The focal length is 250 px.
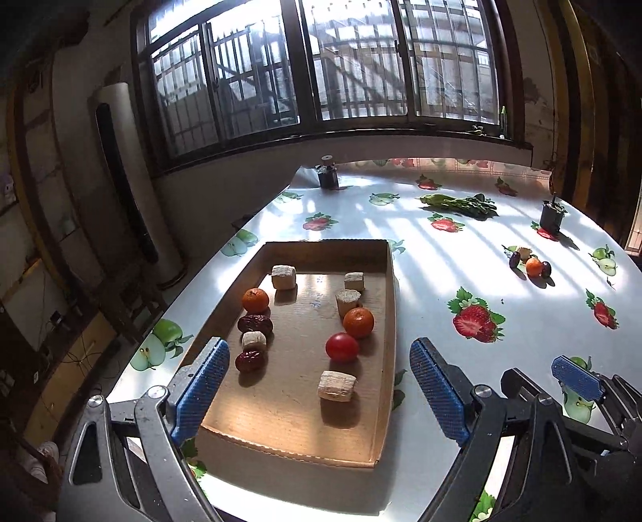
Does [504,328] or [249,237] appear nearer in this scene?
[504,328]

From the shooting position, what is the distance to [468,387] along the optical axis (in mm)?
72

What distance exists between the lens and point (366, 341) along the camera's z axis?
0.258 meters

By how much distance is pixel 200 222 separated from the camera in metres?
1.757

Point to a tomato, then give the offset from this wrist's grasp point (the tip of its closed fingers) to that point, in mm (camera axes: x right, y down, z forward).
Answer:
(342, 347), offset (22, 39, 98)

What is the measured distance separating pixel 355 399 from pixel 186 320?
0.831ft

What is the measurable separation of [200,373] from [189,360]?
18.2cm

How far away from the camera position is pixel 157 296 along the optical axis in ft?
4.540

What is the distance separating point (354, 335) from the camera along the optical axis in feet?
0.837

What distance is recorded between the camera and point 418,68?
0.967 m

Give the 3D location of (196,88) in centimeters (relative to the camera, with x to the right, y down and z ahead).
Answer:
(-90.0, -132.2, 125.3)

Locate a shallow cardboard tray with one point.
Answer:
[388, 305]

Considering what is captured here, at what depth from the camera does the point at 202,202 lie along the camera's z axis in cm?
164.4

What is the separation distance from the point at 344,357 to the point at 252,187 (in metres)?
1.496

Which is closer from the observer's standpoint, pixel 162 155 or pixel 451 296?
pixel 451 296

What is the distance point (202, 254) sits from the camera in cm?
195.9

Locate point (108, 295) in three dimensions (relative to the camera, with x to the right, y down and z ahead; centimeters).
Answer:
(-124.4, 14.5, 104.5)

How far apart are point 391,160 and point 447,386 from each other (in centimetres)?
75.8

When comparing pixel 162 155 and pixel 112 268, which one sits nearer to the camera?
pixel 112 268
